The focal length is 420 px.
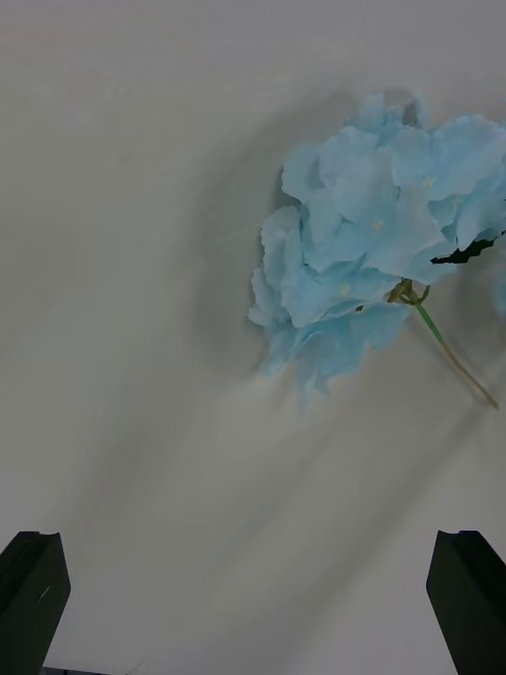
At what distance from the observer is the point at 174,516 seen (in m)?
0.26

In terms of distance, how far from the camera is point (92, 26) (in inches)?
6.30

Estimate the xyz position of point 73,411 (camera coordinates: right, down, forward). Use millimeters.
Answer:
(-90, 38, 210)

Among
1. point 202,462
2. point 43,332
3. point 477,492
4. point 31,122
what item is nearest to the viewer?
point 31,122

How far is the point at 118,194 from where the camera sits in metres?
0.18

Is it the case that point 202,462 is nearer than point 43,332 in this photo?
No

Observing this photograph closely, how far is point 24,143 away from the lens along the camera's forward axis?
0.16 meters

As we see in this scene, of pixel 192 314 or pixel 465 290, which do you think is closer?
pixel 192 314

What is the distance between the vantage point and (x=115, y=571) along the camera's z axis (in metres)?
0.26

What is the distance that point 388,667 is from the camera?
443 mm

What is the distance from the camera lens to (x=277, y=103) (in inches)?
7.77

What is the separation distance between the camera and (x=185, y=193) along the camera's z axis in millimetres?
195

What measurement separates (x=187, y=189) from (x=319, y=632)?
38.8 centimetres

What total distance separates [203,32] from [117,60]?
4.0 cm

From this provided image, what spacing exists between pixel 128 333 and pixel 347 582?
0.30m

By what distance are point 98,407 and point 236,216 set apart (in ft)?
0.40

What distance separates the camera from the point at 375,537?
35.0cm

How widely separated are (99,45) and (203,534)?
0.27 meters

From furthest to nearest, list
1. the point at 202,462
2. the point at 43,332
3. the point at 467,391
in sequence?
the point at 467,391 > the point at 202,462 > the point at 43,332

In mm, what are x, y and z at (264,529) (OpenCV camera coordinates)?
(10, 137, 294)

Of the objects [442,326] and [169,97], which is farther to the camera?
[442,326]

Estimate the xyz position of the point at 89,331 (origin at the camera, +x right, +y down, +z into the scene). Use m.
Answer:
(-0.078, -0.003, 0.200)

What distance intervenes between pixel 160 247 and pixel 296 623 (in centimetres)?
33.5
